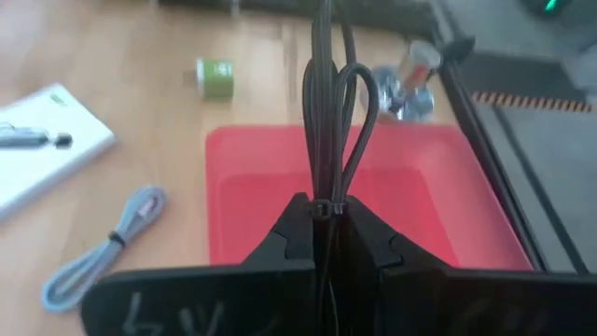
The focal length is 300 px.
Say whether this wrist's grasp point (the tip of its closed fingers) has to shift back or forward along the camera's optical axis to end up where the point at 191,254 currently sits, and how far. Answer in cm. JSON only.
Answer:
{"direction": "forward", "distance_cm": 14.9}

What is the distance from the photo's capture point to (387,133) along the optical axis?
0.31 m

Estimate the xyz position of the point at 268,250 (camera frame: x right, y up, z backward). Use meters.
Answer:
(-0.007, -0.018, -0.066)

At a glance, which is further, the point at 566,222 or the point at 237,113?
the point at 566,222

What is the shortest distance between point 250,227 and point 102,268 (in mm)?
120

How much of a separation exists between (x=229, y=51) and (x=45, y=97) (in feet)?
0.67

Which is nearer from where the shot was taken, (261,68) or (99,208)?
(99,208)

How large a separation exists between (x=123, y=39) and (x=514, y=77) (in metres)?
2.52

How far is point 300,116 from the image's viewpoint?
364mm

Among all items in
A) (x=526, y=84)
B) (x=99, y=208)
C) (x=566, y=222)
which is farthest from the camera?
(x=526, y=84)

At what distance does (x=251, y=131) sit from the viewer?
0.841ft

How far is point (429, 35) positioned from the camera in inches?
19.00

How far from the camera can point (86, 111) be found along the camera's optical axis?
11.39 inches

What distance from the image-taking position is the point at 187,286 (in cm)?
3.4

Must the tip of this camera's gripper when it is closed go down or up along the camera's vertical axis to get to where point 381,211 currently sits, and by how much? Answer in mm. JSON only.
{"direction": "down", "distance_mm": 29}

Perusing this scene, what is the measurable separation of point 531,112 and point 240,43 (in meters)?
2.29

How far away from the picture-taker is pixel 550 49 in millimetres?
2432

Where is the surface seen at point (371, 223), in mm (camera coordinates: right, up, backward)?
(20, -16, -83)

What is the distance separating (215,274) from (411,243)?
2.14 inches

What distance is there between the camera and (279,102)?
0.37m

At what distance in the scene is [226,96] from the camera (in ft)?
1.15

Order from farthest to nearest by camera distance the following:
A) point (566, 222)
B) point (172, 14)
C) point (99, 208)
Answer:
point (566, 222), point (172, 14), point (99, 208)

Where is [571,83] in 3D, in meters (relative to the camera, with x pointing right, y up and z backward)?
(2.043, 0.618, -2.247)

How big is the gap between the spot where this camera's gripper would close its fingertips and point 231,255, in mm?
181

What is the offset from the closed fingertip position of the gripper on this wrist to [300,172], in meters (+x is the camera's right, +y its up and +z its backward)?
(-0.008, 0.012, -0.211)

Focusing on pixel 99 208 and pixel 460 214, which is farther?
pixel 460 214
